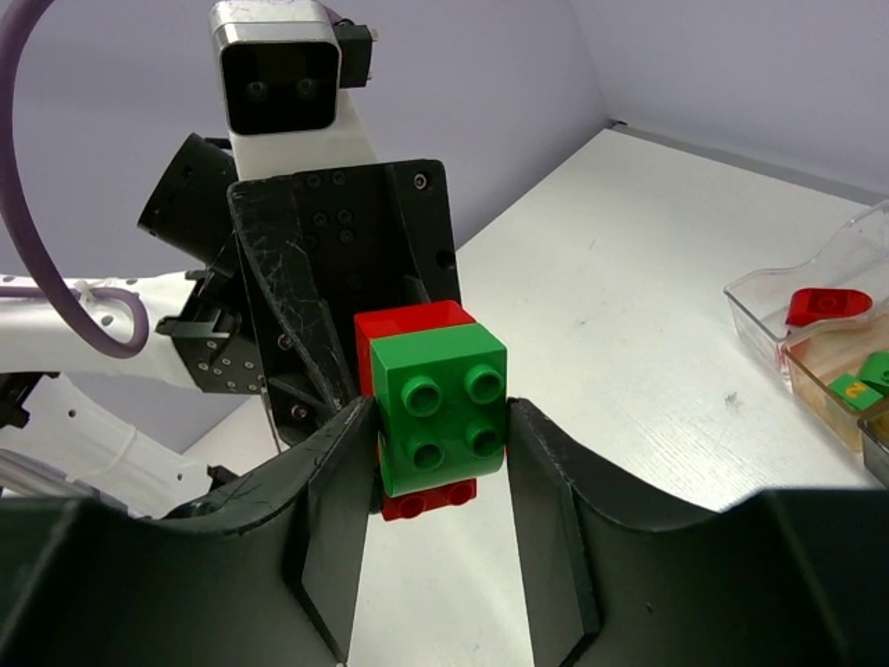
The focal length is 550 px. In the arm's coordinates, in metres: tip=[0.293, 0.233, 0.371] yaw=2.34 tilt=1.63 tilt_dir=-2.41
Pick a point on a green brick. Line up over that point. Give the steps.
Green brick: at (439, 378)
Spot straight below the gripper: (439, 407)
Gap right in the picture ≈ 0.009 m
Gap up in the picture ≈ -0.004 m
Picture right, in the arm's axes = (cos(yaw), sin(yaw)) = (cos(2.34), sin(2.34)) = (-0.696, 0.718)
Picture up, in the arm's axes = (-sin(yaw), cos(yaw)) = (-0.718, -0.696)
Move = gap right × picture right + gap up × picture up = 0.009 × (-0.696, 0.718) + (-0.004) × (-0.718, -0.696) = (-0.003, 0.009) m
New position = tip + move = (0.293, 0.233) + (-0.003, 0.009) = (0.290, 0.242) m
Distance to move = √((-0.003)² + 0.009²) = 0.009 m
Lined up to begin with (within 0.02 m)? 0.009 < 0.02, so yes
